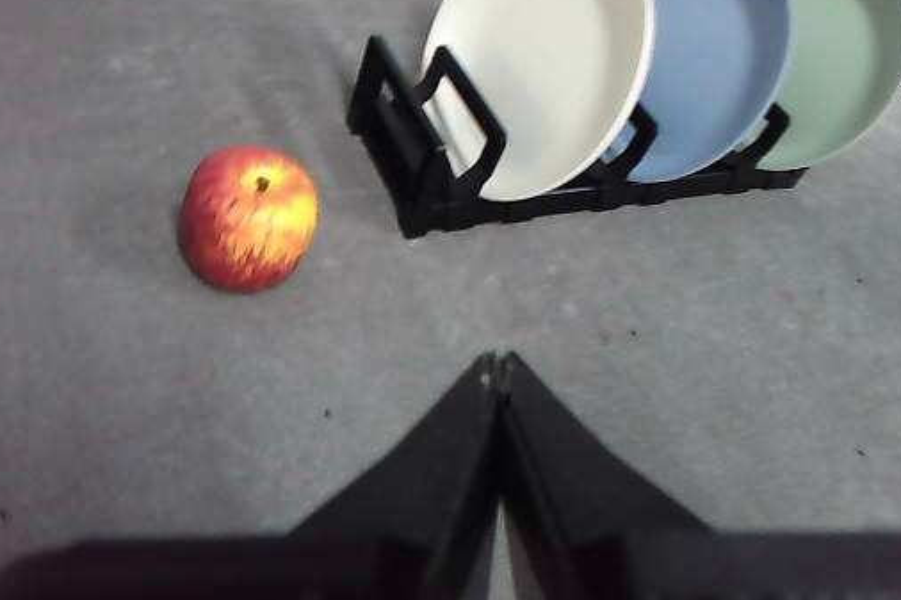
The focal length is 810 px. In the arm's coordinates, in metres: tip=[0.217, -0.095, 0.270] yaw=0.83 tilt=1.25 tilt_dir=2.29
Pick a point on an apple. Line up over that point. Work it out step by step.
Apple: pixel (248, 214)
Where the gripper would land: below the picture
Gap right in the picture ≈ -0.071 m
Gap up in the picture ≈ 0.240 m
Picture right, in the arm's axes = (cos(yaw), sin(yaw)) = (cos(0.83), sin(0.83)) = (0.675, 0.738)
Picture up, in the arm's axes = (-sin(yaw), cos(yaw)) = (-0.738, 0.675)
Move = gap right × picture right + gap up × picture up = -0.071 × (0.675, 0.738) + 0.240 × (-0.738, 0.675) = (-0.225, 0.110) m
Goal = tip + move = (0.217, -0.095) + (-0.225, 0.110) = (-0.008, 0.015) m
Distance to move = √((-0.225)² + 0.110²) = 0.250 m
Lined up already (within 0.02 m)? 0.250 ≥ 0.02, so no
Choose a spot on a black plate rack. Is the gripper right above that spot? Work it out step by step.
Black plate rack: pixel (435, 198)
Where the gripper would land: below the picture
Gap right in the picture ≈ 0.032 m
Gap up in the picture ≈ 0.331 m
Picture right, in the arm's axes = (cos(yaw), sin(yaw)) = (cos(0.83), sin(0.83)) = (0.675, 0.738)
Picture up, in the arm's axes = (-sin(yaw), cos(yaw)) = (-0.738, 0.675)
Move = gap right × picture right + gap up × picture up = 0.032 × (0.675, 0.738) + 0.331 × (-0.738, 0.675) = (-0.223, 0.247) m
Goal = tip + move = (0.217, -0.095) + (-0.223, 0.247) = (-0.006, 0.152) m
Distance to move = √((-0.223)² + 0.247²) = 0.333 m
Lined up (within 0.02 m)? 0.333 ≥ 0.02, so no
